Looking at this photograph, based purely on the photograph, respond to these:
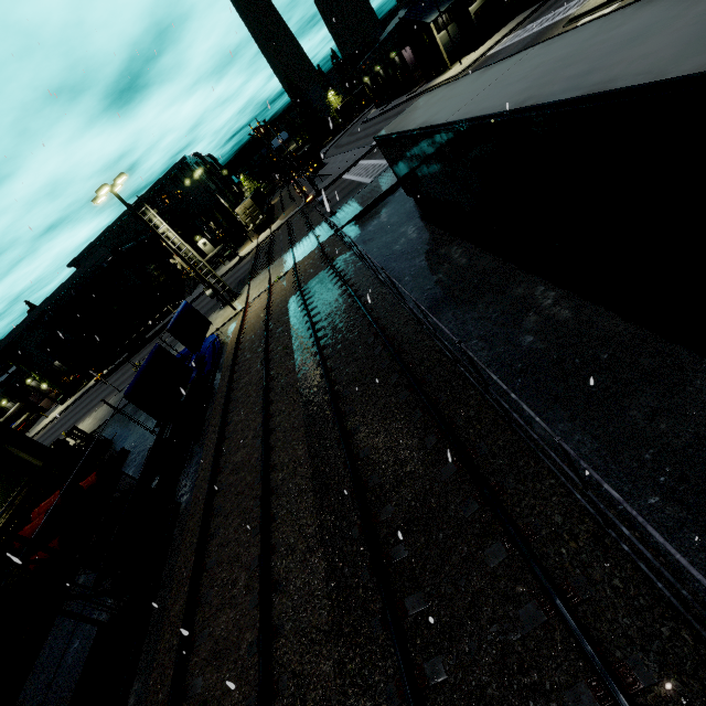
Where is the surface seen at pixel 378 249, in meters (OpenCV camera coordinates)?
(1.19, -4.74, 16.23)

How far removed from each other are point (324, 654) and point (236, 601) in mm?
2501

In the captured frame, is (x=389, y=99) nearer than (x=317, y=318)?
No

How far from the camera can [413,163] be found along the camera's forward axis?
12375 mm

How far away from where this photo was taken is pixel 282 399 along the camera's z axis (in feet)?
38.1

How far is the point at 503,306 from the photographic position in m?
8.91

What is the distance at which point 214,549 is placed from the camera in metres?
8.47

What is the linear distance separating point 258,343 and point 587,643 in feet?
50.5

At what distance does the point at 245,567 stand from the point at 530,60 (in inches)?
486

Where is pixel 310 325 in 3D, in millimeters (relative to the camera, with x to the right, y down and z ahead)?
(-1667, -1061, 13859)

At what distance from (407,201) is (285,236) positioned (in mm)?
18610

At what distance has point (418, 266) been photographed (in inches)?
512

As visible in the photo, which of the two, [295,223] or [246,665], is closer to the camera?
[246,665]

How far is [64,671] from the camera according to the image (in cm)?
904

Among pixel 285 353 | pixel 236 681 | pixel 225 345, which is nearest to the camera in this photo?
pixel 236 681

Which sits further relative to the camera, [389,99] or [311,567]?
[389,99]

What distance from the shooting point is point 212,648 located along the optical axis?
659 centimetres

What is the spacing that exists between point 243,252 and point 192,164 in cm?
3821

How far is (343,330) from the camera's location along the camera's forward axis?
12383 mm

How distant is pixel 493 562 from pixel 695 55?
6.08m

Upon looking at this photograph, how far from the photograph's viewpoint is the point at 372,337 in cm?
1079

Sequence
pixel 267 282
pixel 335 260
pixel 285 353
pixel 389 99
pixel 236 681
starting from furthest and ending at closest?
pixel 389 99, pixel 267 282, pixel 335 260, pixel 285 353, pixel 236 681

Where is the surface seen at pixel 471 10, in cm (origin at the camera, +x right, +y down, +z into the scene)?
(1576, -4551, 4691)
